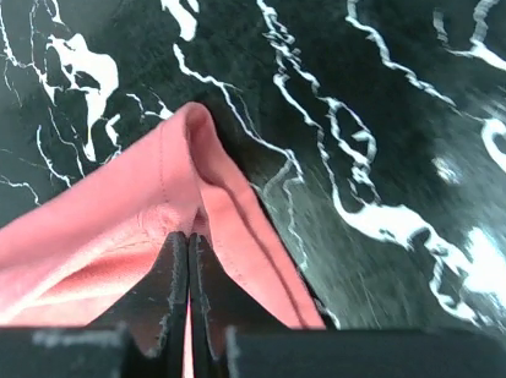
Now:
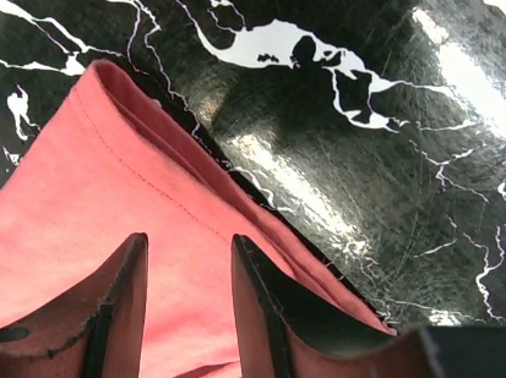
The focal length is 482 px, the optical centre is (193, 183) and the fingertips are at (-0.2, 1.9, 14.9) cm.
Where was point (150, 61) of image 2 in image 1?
[282, 202]
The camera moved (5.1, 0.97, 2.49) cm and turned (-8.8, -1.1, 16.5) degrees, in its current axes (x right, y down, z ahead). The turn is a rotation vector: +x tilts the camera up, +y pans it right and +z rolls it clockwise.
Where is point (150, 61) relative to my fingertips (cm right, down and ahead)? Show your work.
Match in image 1: (282, 202)
Lens distortion: small
With the camera's turn undone = (282, 202) rotated by (8.8, 1.1, -16.5) degrees = (283, 101)
Shift in x = 283 - 150 = 133 px
Pixels from centre = 283 - 193 = 90 px
Depth = (focal length * move right - pixels from centre * move ahead) / shift = (482 * 5.1 - 90 * 2.49) / 133 = (2458.2 - 224.1) / 133 = 2234.1 / 133 = 16.8 cm
Right of the camera = (x - centre x) * depth / focal length = (150 - 193) * 16.8 / 482 = -1.5 cm
Down from the camera = (y - centre y) * depth / focal length = (61 - 183) * 16.8 / 482 = -4.3 cm
Offset = (right, down, depth) - fingertips = (-1.5, -4.3, 16.8) - (-0.2, 1.9, 14.9) = (-1.3, -6.2, 1.9) cm
Would the fingertips close on that exact spot? no
